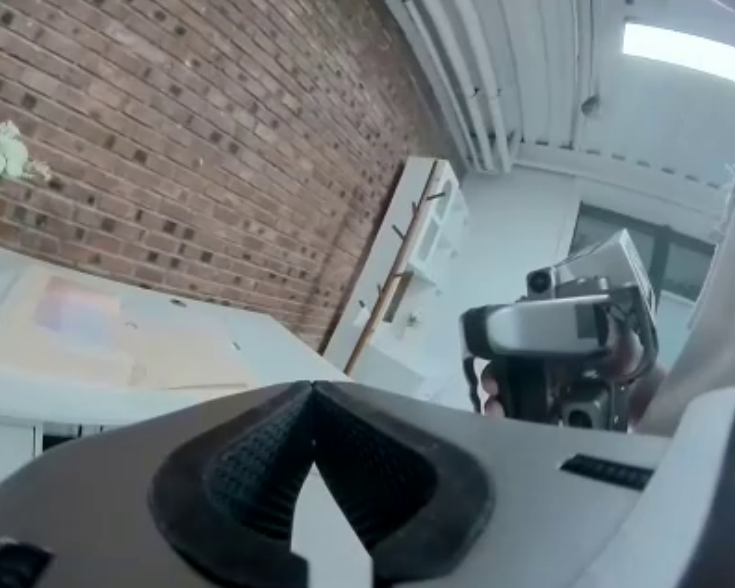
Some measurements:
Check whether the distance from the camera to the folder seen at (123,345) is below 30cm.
no
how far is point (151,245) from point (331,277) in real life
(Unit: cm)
98.8
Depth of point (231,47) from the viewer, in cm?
65.1
